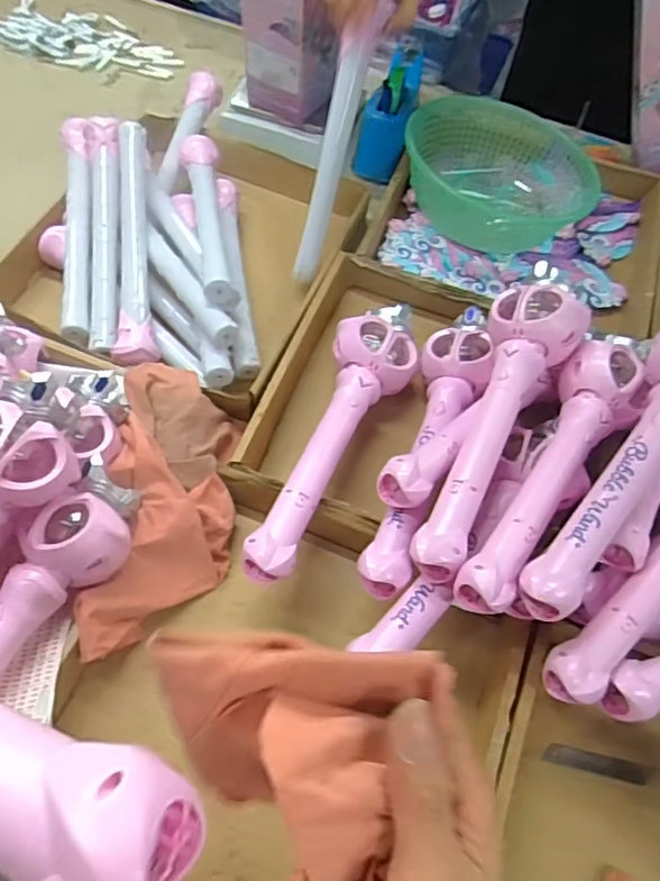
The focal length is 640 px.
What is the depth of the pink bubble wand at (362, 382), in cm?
67.6
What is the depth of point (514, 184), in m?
0.875
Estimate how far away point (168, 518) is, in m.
0.599
